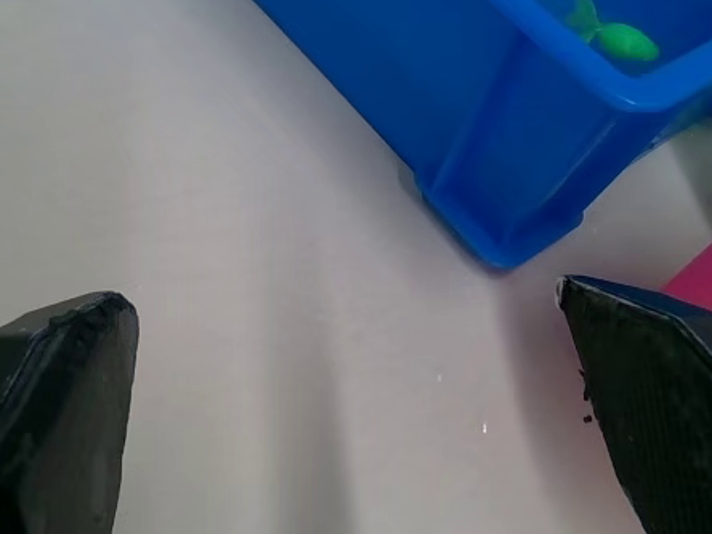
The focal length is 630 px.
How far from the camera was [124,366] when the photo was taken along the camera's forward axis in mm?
90

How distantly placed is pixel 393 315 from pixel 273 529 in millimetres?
74

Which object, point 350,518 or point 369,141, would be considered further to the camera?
point 369,141

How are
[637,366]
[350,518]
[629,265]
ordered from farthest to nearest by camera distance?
[629,265] > [350,518] > [637,366]

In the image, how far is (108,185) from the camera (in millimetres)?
204

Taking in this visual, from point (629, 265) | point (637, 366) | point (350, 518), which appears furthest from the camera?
point (629, 265)

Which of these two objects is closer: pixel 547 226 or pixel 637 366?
pixel 637 366

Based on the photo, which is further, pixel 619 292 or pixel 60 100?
pixel 60 100

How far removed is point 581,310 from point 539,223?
12.5 centimetres

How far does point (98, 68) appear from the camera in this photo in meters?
0.229

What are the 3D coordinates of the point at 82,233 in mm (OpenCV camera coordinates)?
(-87, -11, 192)

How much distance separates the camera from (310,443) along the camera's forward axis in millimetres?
176

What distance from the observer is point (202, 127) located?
0.226 m

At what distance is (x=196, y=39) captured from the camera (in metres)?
0.249

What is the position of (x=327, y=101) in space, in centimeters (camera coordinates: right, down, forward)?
(-1.2, -6.5, 24.6)

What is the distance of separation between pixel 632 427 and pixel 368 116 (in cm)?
18.1

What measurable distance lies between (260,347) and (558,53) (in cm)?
11.3

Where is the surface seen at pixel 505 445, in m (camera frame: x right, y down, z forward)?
(0.043, 0.052, 0.188)

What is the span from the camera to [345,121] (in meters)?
0.243

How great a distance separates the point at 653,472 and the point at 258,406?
0.118 meters

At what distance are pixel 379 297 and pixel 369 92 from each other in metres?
0.081

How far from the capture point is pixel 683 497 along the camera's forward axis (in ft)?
0.240

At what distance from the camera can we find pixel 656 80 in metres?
0.156
